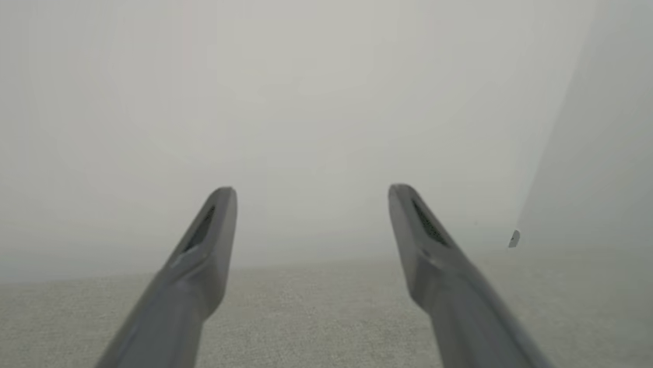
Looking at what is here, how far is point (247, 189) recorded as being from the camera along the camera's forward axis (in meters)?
0.51

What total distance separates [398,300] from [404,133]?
27.1cm

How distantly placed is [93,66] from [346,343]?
363mm

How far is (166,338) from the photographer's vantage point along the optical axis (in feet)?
0.22

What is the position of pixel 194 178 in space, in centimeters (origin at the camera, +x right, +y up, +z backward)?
(-16.4, 0.8, -47.7)

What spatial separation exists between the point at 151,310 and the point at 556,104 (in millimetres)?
750

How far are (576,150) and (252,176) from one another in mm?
612

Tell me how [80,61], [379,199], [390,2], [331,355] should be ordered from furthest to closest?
[379,199]
[390,2]
[80,61]
[331,355]

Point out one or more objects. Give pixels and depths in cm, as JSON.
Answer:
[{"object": "white wall", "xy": [207, 64], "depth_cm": 42.2}]

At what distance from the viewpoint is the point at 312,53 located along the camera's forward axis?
0.46m

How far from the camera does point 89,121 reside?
0.41m

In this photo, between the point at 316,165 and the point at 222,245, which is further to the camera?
the point at 316,165

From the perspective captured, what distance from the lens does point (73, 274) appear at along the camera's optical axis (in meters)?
0.47

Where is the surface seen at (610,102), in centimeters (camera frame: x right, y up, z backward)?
(52.6, 15.0, -70.1)

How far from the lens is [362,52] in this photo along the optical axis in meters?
0.49

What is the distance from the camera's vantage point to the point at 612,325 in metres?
0.38

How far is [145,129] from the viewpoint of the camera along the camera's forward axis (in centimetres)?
43.0
